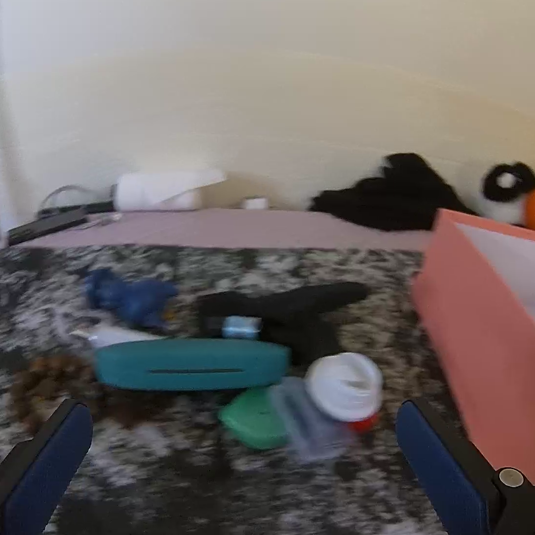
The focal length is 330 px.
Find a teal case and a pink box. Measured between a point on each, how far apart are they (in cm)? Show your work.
Teal case: at (163, 364), depth ≈ 24.8 cm
Pink box: at (493, 285), depth ≈ 23.8 cm
Difference in the image plane ≈ 29.5 cm
Depth difference = 24.8 - 23.8 = 1.0 cm
Straight-line distance = √(difference in the image plane² + depth difference²) = √(29.5² + 1.0²) = 29.5 cm
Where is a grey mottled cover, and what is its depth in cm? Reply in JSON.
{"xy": [168, 507], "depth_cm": 20.1}
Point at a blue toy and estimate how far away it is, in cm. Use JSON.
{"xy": [139, 302], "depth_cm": 34.7}
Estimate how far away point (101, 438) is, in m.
0.24
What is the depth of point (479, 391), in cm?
23.8
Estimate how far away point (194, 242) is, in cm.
51.6
